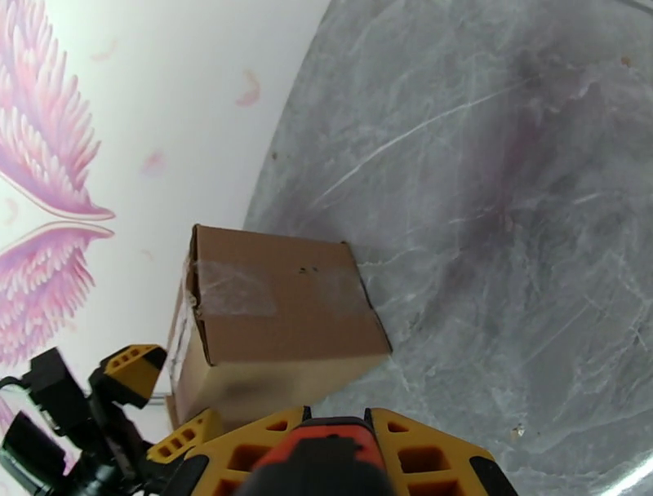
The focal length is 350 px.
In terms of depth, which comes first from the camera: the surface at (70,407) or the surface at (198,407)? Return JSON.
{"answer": "surface at (70,407)"}
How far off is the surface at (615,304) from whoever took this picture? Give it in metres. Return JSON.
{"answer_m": 0.145}
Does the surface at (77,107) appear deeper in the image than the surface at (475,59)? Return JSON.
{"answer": true}
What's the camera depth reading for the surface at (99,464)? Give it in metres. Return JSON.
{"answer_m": 0.171}
